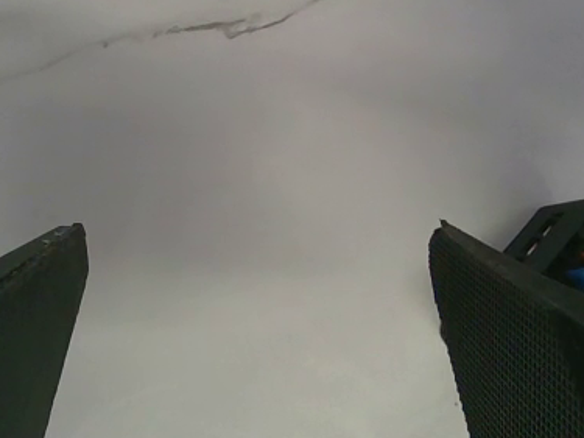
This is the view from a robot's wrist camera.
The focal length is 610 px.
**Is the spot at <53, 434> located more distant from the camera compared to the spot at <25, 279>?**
Yep.

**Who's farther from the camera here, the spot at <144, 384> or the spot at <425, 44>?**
The spot at <425, 44>.

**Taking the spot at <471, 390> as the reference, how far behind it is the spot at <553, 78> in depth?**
17.2 cm.

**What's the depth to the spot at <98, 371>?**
20.4 cm.

